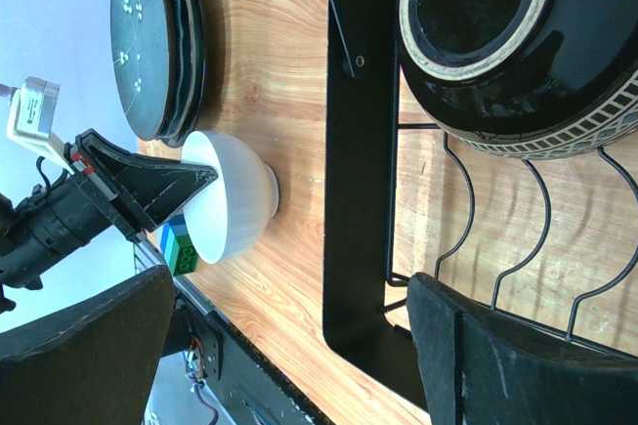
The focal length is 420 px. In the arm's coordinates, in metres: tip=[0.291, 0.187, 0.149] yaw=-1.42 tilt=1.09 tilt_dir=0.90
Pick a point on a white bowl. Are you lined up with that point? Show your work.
White bowl: pixel (228, 213)
Spot straight below the gripper: (490, 231)
Gap right in the image ≈ -0.179 m
Gap up in the image ≈ -0.003 m
Image right, in the arm's axes = (cos(yaw), sin(yaw)) = (cos(-1.42), sin(-1.42)) = (0.150, -0.989)
Image up, in the arm's axes = (-sin(yaw), cos(yaw)) = (0.989, 0.150)
Move = gap right × image right + gap up × image up = -0.179 × (0.150, -0.989) + (-0.003) × (0.989, 0.150) = (-0.030, 0.177) m
Target = tip + move = (0.291, 0.187) + (-0.030, 0.177) = (0.261, 0.364) m
Distance to move = √((-0.030)² + 0.177²) = 0.180 m
Lined up (within 0.02 m)? 0.180 ≥ 0.02, so no
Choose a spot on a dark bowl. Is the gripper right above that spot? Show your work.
Dark bowl: pixel (543, 71)
Spot straight below the gripper: (490, 231)
Gap right in the image ≈ 0.058 m
Gap up in the image ≈ 0.066 m
Image right, in the arm's axes = (cos(yaw), sin(yaw)) = (cos(-1.42), sin(-1.42)) = (0.150, -0.989)
Image up, in the arm's axes = (-sin(yaw), cos(yaw)) = (0.989, 0.150)
Move = gap right × image right + gap up × image up = 0.058 × (0.150, -0.989) + 0.066 × (0.989, 0.150) = (0.074, -0.047) m
Target = tip + move = (0.291, 0.187) + (0.074, -0.047) = (0.365, 0.140) m
Distance to move = √(0.074² + (-0.047)²) = 0.088 m
Lined up (within 0.02 m)? 0.088 ≥ 0.02, so no
